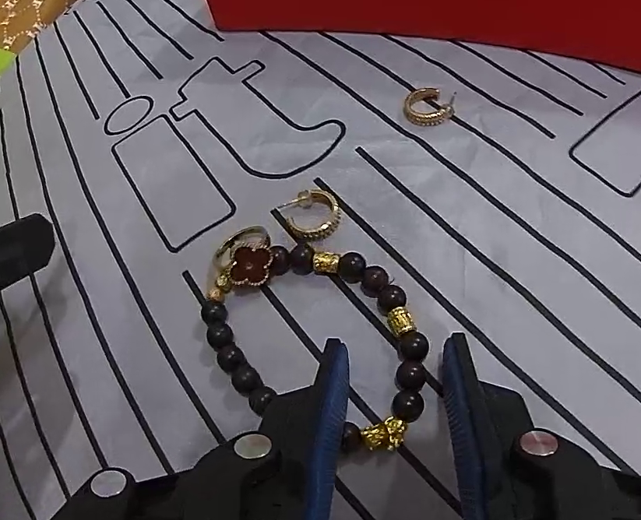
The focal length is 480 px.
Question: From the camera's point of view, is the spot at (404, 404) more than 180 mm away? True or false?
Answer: False

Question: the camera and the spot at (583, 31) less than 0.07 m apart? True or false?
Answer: False

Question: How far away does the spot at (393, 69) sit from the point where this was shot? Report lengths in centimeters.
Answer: About 19.1 cm

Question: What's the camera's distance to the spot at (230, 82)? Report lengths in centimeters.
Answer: About 20.8 cm

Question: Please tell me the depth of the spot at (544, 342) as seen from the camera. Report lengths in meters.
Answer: About 0.121 m

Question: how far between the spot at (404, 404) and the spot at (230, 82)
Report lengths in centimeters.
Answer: About 16.0 cm

